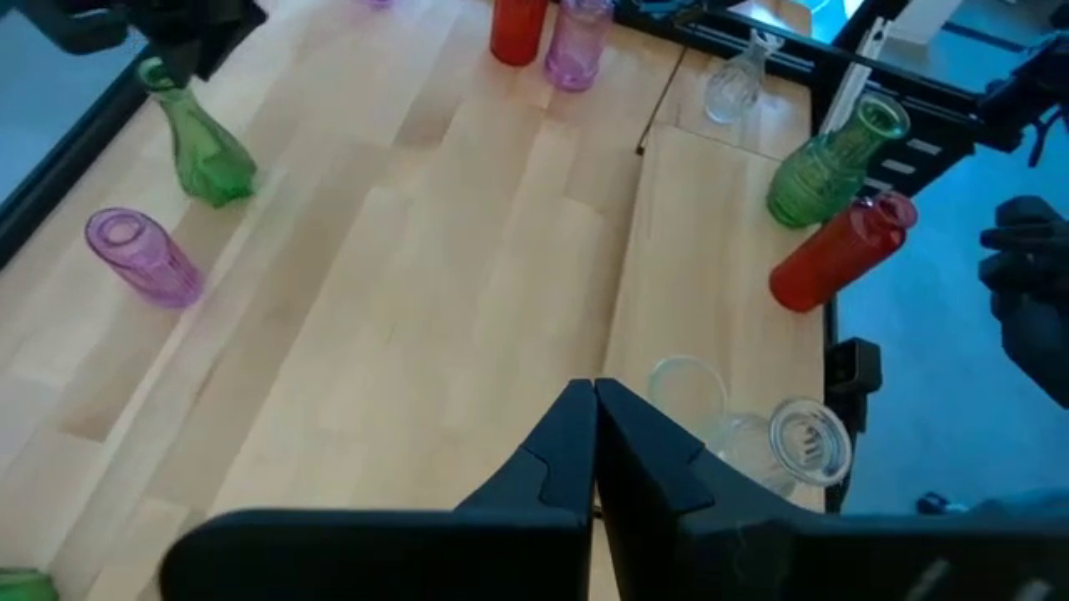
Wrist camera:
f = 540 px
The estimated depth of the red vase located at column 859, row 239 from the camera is 424 mm.
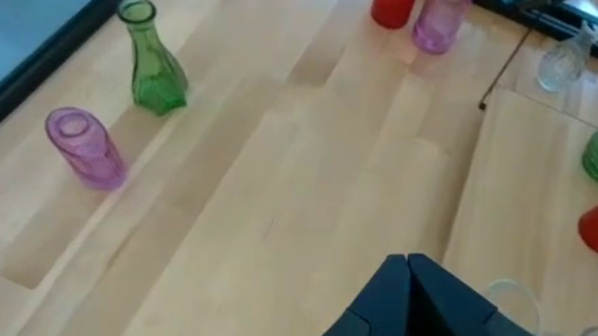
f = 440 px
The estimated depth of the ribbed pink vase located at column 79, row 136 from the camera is 406 mm.
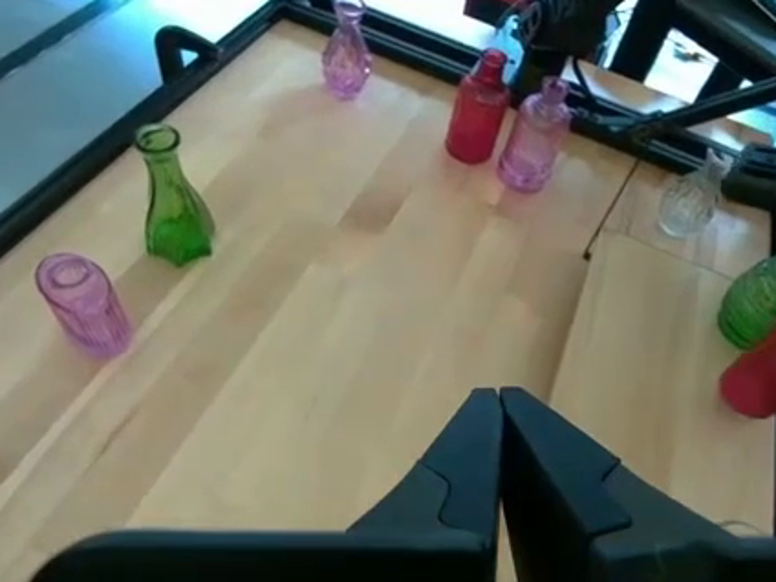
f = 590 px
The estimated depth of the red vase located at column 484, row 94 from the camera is 660 mm.
